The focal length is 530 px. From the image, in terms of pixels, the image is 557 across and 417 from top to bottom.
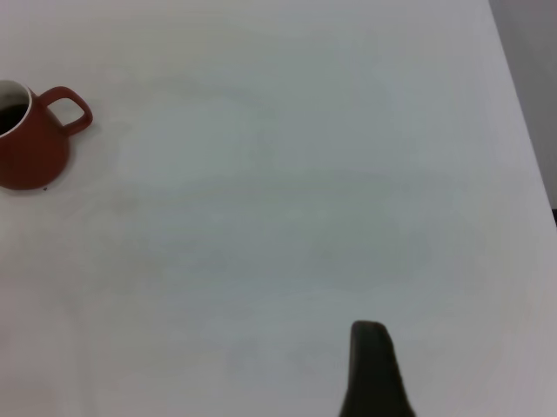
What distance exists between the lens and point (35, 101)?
52.7 centimetres

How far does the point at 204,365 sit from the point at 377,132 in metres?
0.31

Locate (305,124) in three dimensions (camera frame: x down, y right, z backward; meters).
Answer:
(-0.101, 0.037, -0.604)

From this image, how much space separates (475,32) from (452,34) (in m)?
0.03

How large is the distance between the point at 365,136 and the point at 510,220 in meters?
0.17

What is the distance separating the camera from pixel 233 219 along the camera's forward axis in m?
0.55

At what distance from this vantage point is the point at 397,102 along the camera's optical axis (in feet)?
2.02

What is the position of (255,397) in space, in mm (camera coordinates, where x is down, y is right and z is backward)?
(160, -16, -461)

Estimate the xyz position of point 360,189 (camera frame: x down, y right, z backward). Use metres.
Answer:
(-0.025, 0.092, -0.560)

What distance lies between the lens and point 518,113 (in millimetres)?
605

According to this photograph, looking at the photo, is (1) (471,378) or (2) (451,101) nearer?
(1) (471,378)

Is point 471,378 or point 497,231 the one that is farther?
point 497,231

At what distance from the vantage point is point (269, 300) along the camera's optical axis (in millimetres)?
504

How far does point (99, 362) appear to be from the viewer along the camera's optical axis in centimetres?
48.0

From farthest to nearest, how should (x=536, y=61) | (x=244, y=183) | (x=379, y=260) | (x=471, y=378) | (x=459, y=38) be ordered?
1. (x=536, y=61)
2. (x=459, y=38)
3. (x=244, y=183)
4. (x=379, y=260)
5. (x=471, y=378)

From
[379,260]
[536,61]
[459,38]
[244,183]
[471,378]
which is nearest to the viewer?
[471,378]

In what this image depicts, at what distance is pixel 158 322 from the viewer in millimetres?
497

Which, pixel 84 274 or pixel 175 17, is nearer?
pixel 84 274

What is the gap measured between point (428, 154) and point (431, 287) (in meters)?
0.15

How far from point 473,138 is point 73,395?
47.9cm

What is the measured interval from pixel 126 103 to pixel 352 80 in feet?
0.88

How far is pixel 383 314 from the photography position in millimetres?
494

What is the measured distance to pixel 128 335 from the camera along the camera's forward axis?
492 millimetres
